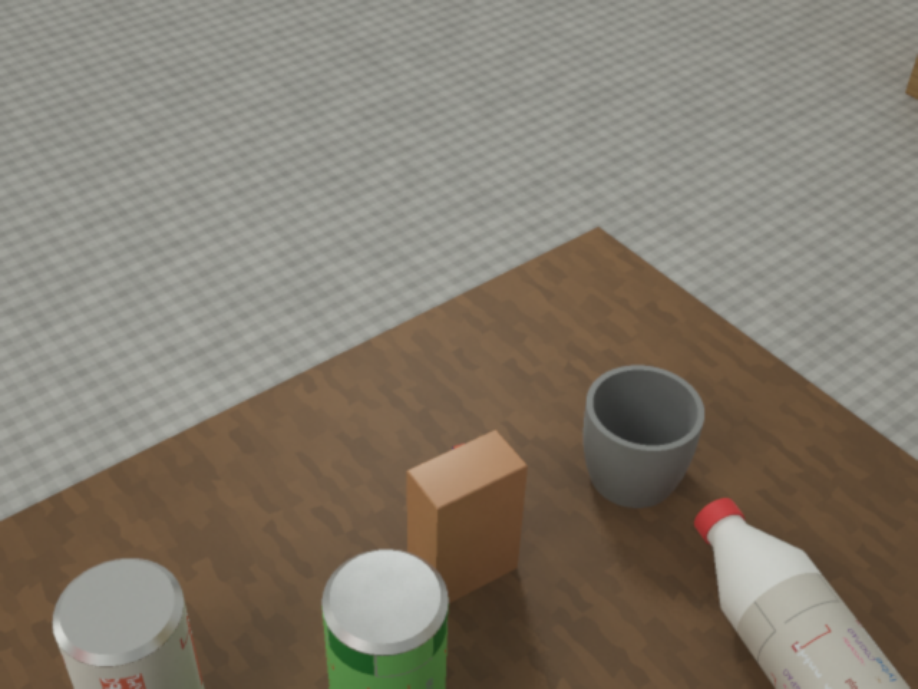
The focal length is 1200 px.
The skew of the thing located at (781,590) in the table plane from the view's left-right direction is 67°.
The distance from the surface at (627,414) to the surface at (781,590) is 7.4 inches.
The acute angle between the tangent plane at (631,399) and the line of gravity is 4°.
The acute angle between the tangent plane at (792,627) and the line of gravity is 55°.
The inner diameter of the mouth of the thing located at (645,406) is 2.8 inches.
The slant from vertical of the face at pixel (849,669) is 78°.
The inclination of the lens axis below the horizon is 43°.
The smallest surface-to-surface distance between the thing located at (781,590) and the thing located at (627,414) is 1.3 inches.
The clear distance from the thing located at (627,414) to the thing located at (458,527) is 3.0 inches.
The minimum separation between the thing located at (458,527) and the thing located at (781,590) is 4.6 inches.
